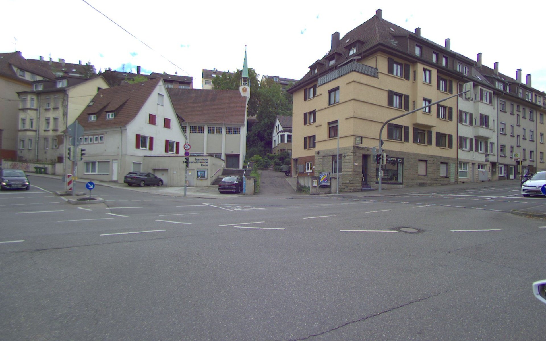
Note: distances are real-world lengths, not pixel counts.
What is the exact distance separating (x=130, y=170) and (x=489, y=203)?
29.5 meters

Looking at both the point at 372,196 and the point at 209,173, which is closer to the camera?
the point at 372,196

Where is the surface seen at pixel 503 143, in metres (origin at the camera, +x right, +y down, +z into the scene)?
(31.71, -3.81, 38.82)

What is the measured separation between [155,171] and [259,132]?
3563 centimetres

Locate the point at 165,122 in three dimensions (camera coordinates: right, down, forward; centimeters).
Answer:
(-1430, -628, 3656)

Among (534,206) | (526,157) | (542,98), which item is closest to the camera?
(534,206)

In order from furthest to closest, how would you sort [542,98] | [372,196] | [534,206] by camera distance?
1. [542,98]
2. [372,196]
3. [534,206]

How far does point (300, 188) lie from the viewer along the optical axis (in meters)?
25.5

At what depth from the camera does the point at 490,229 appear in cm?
732

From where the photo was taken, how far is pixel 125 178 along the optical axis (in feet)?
93.1

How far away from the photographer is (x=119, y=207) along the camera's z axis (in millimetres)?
12095

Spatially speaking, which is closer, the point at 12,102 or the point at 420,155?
the point at 420,155

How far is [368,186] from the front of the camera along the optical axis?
24550 millimetres

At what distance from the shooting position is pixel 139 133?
3350 centimetres

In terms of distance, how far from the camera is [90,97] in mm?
39471

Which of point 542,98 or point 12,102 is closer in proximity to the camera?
point 12,102

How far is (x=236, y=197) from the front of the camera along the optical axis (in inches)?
742

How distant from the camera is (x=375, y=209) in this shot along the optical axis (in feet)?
36.4

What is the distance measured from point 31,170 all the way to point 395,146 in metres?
45.4

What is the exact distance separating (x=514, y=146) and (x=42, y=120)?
6863cm

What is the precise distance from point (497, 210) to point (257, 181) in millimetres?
22480

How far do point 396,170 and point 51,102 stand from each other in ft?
154

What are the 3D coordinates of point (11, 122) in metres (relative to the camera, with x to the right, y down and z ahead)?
(-41.31, -7.49, 43.85)
